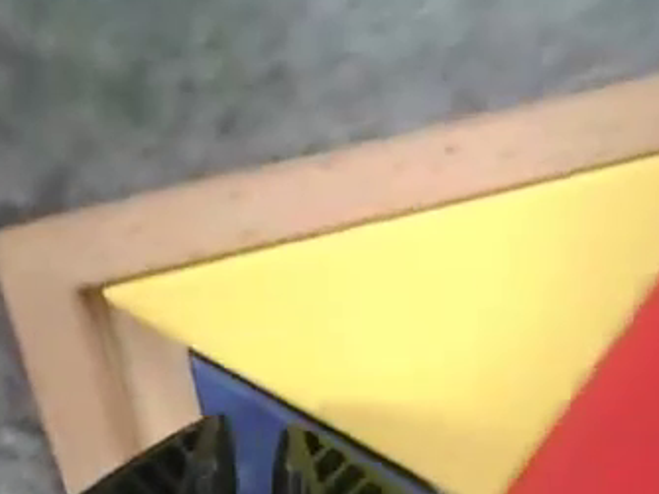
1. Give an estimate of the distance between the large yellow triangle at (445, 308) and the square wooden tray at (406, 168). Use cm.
roughly 2.3 cm
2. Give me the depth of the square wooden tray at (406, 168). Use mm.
137 mm from the camera.
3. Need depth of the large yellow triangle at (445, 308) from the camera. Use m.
It's roughly 0.142 m from the lens.
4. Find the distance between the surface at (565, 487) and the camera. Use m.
About 0.151 m.
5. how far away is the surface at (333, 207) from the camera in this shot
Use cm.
The surface at (333, 207) sits about 13.6 cm away.
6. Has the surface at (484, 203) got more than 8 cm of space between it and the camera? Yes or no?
yes
